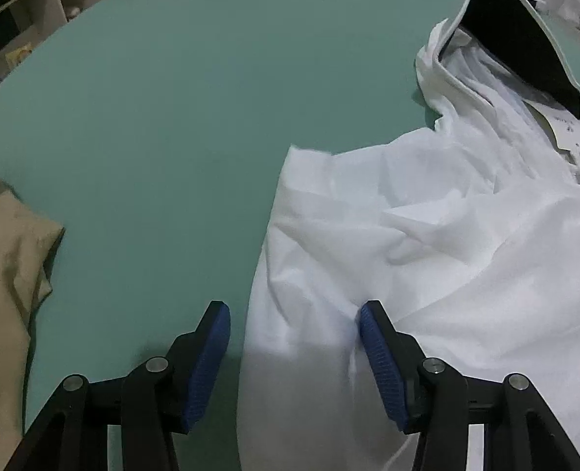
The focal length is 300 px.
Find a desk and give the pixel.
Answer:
(20, 1)

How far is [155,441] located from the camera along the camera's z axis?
0.050 metres

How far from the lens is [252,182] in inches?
6.14

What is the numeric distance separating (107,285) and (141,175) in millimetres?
68

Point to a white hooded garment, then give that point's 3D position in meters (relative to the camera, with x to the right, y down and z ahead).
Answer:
(470, 260), at (0.085, 0.012, 0.125)

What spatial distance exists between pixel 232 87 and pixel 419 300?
187 millimetres

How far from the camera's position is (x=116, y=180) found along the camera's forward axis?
158 millimetres

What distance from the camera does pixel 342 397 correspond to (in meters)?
0.102

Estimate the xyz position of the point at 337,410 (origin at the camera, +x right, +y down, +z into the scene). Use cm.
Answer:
(1.8, 6.6, 10.0)

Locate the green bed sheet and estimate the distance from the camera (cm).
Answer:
(162, 114), 18.7 cm

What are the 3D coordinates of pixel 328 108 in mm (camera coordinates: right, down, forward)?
(26, -85, 188)

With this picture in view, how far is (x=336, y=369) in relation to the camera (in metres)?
0.107

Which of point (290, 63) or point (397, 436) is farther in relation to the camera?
point (290, 63)

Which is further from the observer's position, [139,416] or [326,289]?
[326,289]

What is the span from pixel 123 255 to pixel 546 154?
281 mm

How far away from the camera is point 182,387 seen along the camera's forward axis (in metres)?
0.070

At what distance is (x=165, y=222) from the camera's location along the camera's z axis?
144 mm

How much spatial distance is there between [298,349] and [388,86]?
0.200 meters

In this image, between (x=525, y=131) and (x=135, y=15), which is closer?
(x=525, y=131)

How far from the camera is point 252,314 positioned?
117 mm
